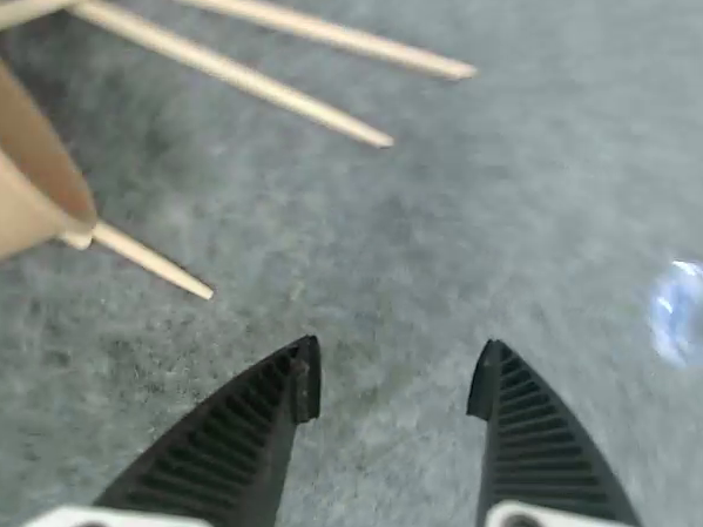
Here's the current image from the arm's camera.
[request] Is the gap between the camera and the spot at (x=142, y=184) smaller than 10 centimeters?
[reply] no
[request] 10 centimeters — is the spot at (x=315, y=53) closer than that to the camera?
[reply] no
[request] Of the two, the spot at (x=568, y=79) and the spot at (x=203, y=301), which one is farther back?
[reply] spot at (x=568, y=79)
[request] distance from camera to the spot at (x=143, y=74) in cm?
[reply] 18.0
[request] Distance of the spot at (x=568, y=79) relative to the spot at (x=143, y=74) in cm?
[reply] 20.5
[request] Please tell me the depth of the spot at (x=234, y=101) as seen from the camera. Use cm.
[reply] 19.5
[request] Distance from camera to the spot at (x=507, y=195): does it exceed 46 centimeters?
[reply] no
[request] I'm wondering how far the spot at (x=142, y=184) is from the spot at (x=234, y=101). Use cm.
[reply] 4.5
